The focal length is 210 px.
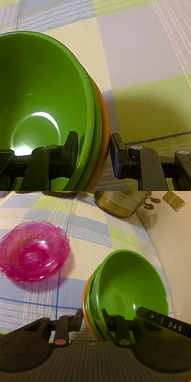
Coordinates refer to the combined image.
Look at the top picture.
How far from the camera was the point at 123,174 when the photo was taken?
95 millimetres

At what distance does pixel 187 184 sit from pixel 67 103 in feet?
0.374

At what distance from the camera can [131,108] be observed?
0.270 meters

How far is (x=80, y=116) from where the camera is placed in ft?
0.509

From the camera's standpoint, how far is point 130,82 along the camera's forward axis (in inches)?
11.26

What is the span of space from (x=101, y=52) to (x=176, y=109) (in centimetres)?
14.1

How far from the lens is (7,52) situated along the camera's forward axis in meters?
0.158

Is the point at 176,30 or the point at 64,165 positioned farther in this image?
the point at 176,30

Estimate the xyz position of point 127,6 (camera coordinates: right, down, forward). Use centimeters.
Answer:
(5.6, -15.3, 34.8)

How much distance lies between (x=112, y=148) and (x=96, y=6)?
1.039ft

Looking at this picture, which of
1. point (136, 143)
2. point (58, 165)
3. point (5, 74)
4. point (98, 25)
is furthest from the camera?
point (98, 25)

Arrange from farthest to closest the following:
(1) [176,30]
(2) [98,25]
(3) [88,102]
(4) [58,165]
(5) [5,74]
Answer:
(2) [98,25]
(1) [176,30]
(5) [5,74]
(3) [88,102]
(4) [58,165]

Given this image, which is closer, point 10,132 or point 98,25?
point 10,132

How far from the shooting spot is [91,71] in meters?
0.312

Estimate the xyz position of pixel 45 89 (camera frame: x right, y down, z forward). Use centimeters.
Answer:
(-4.1, -0.5, 17.5)

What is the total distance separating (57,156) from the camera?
0.326ft

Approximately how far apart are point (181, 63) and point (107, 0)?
187 mm

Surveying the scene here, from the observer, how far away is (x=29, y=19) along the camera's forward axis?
16.38 inches

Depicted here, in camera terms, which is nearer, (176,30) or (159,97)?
(159,97)

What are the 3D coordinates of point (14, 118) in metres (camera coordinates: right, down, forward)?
(-0.074, 0.021, 0.188)

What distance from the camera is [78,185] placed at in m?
0.103

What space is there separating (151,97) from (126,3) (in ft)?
0.610

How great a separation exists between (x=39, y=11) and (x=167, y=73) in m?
0.293
